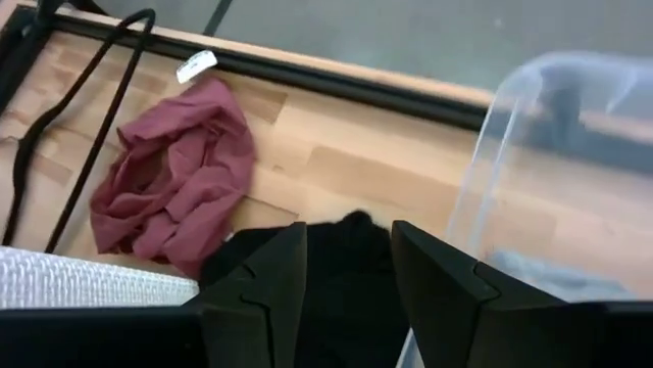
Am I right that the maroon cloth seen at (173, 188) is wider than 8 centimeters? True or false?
True.
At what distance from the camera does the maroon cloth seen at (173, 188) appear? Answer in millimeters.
That's 336 millimeters.
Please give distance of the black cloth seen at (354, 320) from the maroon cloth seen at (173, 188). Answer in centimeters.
Approximately 21.7 centimeters.
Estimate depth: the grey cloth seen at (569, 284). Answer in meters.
Roughly 0.251 meters.
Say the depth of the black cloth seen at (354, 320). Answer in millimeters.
About 284 millimeters from the camera.
